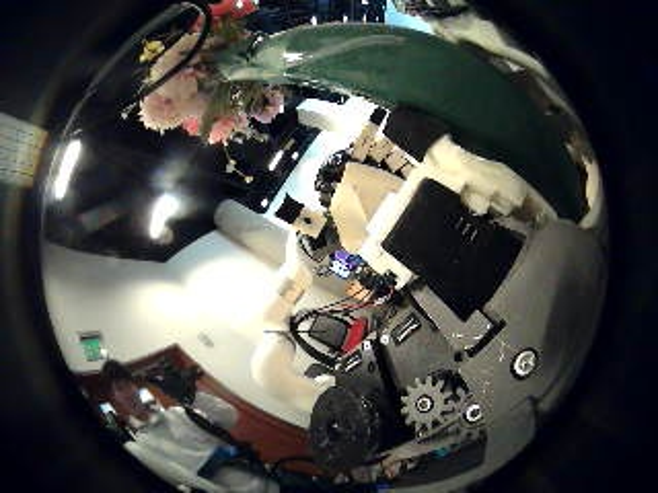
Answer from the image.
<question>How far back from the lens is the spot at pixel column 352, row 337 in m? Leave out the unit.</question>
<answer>1.81</answer>
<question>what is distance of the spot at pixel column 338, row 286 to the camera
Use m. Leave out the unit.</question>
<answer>2.84</answer>
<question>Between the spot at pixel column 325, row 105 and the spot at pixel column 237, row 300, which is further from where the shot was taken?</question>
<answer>spot at pixel column 325, row 105</answer>
